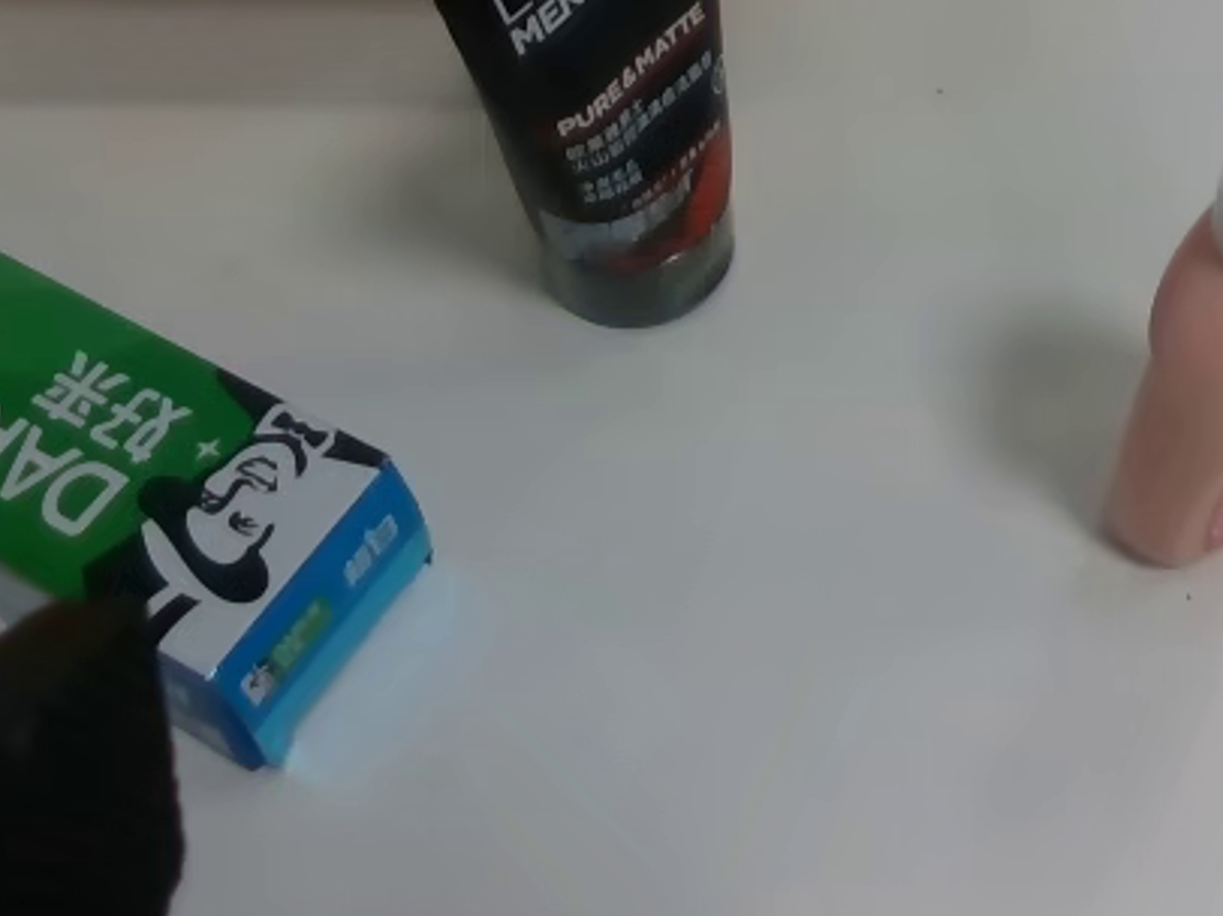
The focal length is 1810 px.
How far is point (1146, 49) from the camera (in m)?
0.495
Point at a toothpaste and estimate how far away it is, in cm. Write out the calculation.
Pixel: (137, 504)
Opposite edges: (45, 591), (189, 354)
Size in the image = √((189 − 45)² + (591 − 354)²) = 277 px
Real size ≈ 5.6 cm
Distance = focal length × real size / size in the image = 1810 × 5.6 / 277 = 36.6 cm
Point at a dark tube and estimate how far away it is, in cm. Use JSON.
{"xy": [606, 76], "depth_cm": 37.6}
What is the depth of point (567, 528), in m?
0.409
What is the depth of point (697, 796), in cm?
37.3
